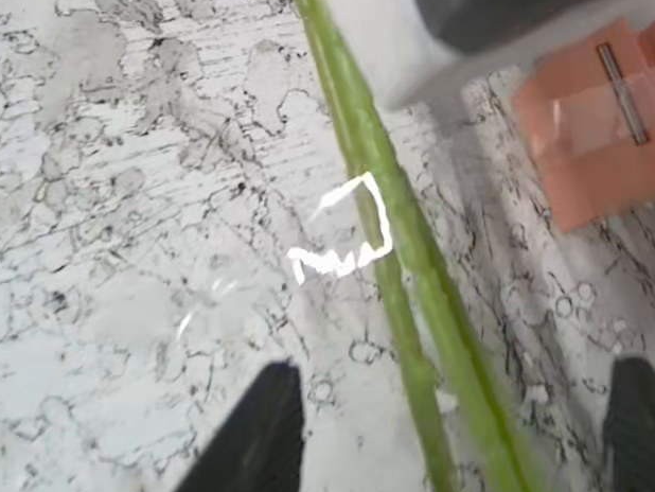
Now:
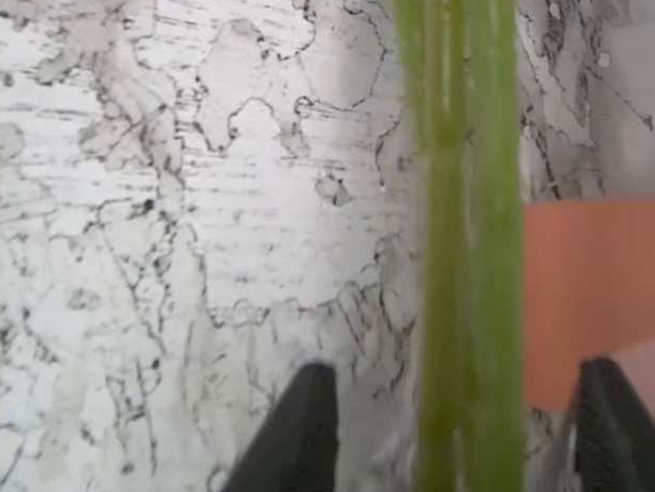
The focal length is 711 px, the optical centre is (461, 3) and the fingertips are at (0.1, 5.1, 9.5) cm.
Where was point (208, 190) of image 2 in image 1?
[279, 162]
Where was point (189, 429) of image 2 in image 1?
[324, 323]
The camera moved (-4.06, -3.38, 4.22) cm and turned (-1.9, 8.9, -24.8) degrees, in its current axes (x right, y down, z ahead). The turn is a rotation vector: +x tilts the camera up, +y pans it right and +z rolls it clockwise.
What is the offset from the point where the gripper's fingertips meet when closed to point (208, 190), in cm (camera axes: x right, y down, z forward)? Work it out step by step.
Same point in image 1: (279, 162)
Lens distortion: small
Without the rotation = (279, 162) rotated by (1.9, -8.9, 24.8) degrees = (111, 27)
Parallax in y = 27 - 190 = -163 px
Pixels from centre = 27 - 3 = 24 px
Depth = (focal length · move down - pixels from centre · move ahead) / parallax = (711 · (-3.38) - 24 · 4.22) / (-163) = (-2403.18 - 101.28) / (-163) = -2504.46 / (-163) = 15.4 cm
Right of the camera ≈ -5.5 cm
Down from the camera ≈ 3.8 cm
Offset = (right, down, depth) - fingertips = (-5.5, 3.8, 15.4) - (0.1, 5.1, 9.5) = (-5.6, -1.3, 5.9) cm
Is that point where the fingertips would close? no
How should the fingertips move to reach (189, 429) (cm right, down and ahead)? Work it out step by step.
Same point in image 1: (324, 323)
Lens distortion: small
Without the rotation = (324, 323) rotated by (1.9, -8.9, 24.8) degrees = (86, 199)
Parallax in y = 199 - 429 = -230 px
Pixels from centre = 199 - 3 = 196 px
Depth = (focal length · move down - pixels from centre · move ahead) / parallax = (711 · (-3.38) - 196 · 4.22) / (-230) = (-2403.18 - 827.12) / (-230) = -3230.3 / (-230) = 14.0 cm
Right of the camera ≈ -5.4 cm
Down from the camera ≈ 7.8 cm
Offset = (right, down, depth) - fingertips = (-5.4, 7.8, 14.0) - (0.1, 5.1, 9.5) = (-5.5, 2.7, 4.5) cm
Is that point where the fingertips would close? no
